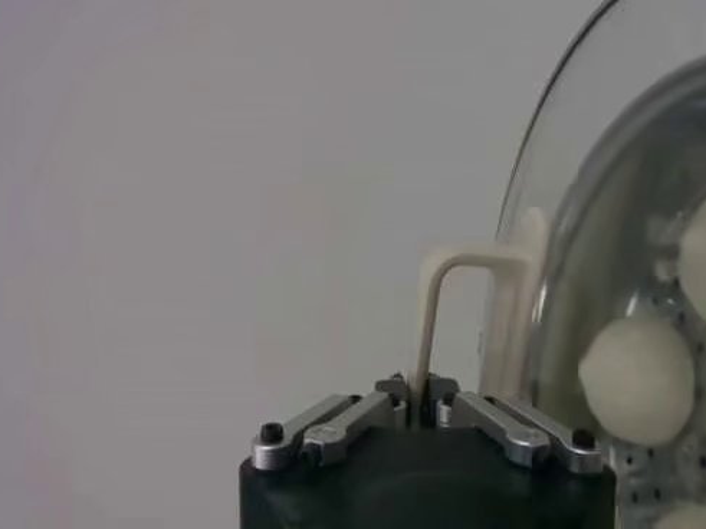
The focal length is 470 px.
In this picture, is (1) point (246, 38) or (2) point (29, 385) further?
(2) point (29, 385)

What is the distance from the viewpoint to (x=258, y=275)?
0.48 metres

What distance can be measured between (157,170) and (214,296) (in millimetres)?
132

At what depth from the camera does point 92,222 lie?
18.82 inches

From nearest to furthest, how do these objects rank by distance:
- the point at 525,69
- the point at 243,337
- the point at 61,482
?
the point at 525,69 → the point at 243,337 → the point at 61,482

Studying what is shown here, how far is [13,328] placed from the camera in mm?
508

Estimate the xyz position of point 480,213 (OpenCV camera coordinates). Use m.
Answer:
(0.129, -0.051, 0.465)

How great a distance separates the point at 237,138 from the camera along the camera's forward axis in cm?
45.6

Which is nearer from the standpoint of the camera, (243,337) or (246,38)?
(246,38)

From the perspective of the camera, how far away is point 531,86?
44.0 centimetres

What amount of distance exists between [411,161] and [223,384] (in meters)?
0.30

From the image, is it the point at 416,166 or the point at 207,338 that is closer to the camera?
the point at 416,166

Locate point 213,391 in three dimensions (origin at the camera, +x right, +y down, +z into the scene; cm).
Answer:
(-14.4, 13.3, 50.7)

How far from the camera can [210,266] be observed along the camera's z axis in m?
0.48

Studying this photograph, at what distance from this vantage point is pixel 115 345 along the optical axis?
0.50 metres

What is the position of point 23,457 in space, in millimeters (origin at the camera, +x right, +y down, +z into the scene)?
(-350, 207, 535)

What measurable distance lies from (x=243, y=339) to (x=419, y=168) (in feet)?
0.81

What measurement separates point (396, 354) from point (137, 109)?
345 millimetres

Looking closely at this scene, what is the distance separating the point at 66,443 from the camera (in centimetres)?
52.9

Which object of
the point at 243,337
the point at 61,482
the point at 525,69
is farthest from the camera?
the point at 61,482

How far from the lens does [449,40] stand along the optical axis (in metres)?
0.43

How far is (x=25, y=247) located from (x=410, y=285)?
381mm

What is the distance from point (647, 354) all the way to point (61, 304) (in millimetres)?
518
